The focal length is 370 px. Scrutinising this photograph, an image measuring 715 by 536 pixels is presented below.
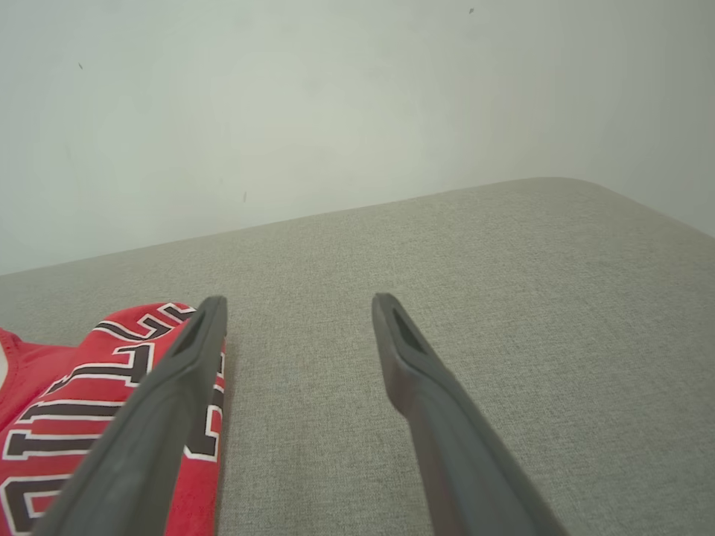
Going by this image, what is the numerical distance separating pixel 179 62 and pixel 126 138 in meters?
0.15

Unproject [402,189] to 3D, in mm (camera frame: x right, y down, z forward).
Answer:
(75, -135, 639)

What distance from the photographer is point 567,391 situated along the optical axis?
7.97 inches

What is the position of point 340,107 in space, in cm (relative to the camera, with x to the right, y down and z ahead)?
(-2.7, -24.8, 57.2)

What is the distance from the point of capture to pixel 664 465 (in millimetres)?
164

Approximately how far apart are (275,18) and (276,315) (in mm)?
458

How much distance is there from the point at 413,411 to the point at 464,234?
30.2 centimetres

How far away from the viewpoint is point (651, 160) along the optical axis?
0.66m

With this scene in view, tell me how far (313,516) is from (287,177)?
0.54m

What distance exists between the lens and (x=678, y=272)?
0.28 meters

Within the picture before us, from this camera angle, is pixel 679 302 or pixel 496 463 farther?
pixel 679 302

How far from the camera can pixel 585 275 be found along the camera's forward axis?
0.28 m

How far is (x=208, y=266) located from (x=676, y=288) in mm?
389

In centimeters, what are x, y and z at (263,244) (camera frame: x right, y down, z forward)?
(-10.5, -2.8, 39.7)

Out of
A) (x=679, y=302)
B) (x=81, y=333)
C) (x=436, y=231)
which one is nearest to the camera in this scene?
(x=679, y=302)

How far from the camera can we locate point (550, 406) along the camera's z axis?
19.5 centimetres

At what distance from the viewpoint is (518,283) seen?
28.3 centimetres

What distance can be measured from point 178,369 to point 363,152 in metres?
0.57

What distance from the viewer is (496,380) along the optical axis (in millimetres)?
211

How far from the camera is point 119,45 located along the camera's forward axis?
1.632 feet

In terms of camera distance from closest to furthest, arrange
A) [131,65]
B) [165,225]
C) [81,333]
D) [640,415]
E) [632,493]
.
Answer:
[632,493] < [640,415] < [81,333] < [131,65] < [165,225]

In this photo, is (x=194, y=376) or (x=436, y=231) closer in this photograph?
(x=194, y=376)

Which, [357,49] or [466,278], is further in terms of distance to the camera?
[357,49]
